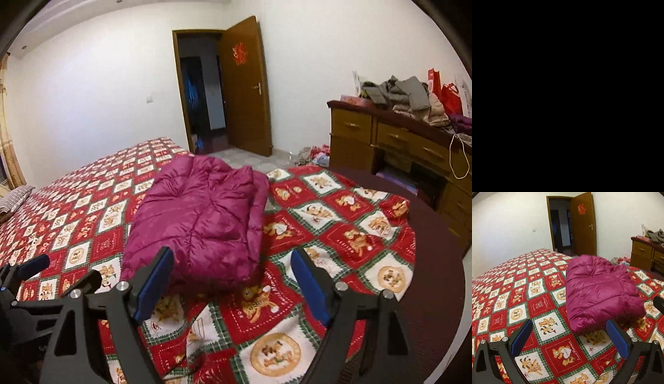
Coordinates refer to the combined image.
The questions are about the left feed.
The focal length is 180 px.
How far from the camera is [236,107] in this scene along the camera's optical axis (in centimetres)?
233.9

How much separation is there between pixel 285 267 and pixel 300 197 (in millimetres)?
165

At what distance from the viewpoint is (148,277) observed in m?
0.079

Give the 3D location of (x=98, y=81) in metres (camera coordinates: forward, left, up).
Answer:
(1.306, 1.537, 1.389)

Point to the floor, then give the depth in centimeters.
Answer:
(248, 156), 238.4 centimeters

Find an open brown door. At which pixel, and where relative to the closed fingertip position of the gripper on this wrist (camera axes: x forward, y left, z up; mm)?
(244,86), offset (1832, -173, 1507)

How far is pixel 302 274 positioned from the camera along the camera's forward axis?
3.58 inches

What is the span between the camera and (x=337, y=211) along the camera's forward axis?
0.919 feet

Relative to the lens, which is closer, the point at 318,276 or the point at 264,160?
the point at 318,276

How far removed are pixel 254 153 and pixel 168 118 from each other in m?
1.268

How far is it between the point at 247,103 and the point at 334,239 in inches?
90.22

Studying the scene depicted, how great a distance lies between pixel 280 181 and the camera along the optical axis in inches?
15.18

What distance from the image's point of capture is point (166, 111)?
1.975 meters

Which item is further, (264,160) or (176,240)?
(264,160)

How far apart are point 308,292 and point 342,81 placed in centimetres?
154.1

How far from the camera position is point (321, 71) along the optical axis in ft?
3.551

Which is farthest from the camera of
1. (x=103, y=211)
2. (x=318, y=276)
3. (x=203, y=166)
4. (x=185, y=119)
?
(x=185, y=119)

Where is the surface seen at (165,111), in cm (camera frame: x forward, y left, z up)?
(196.1, 83.3, 112.8)

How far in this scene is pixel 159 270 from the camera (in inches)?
3.62

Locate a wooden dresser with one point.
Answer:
(398, 141)
